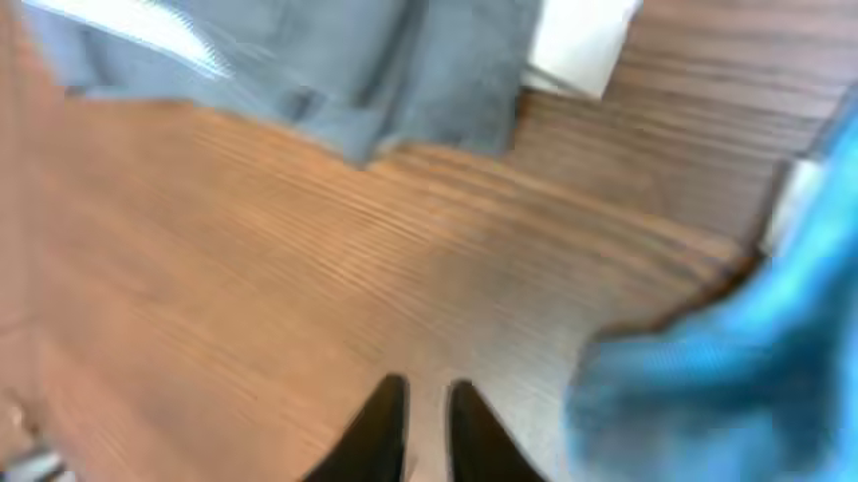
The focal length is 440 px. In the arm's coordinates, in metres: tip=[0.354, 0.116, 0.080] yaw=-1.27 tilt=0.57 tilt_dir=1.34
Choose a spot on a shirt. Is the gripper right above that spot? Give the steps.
Shirt: pixel (725, 375)
Where the gripper would land: (537, 294)
Gap right in the picture: about 0.065 m
Gap up in the picture: about -0.017 m
Picture right, in the arm's axes = (cos(yaw), sin(yaw)) = (cos(-1.27), sin(-1.27)) = (0.296, -0.955)
Picture up, in the arm's axes = (-sin(yaw), cos(yaw)) = (0.955, 0.296)
Move = gap right * picture right + gap up * picture up = 0.065 * (0.296, -0.955) + (-0.017) * (0.955, 0.296) = (0.003, -0.067) m
Target = tip + move = (0.354, 0.116) + (0.003, -0.067) = (0.357, 0.049) m
Length of the move = sqrt(0.003^2 + (-0.067)^2) = 0.067 m
Lined up (within 0.02 m)? 0.067 >= 0.02, so no
